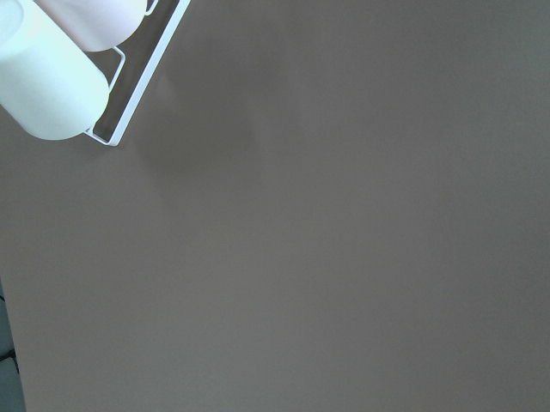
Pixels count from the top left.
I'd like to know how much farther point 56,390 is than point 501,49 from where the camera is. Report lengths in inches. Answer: 3.6 in farther.
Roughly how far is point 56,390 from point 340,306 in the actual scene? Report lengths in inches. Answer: Roughly 12.5 in in a straight line.
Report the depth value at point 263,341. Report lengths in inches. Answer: It's 15.1 in away.
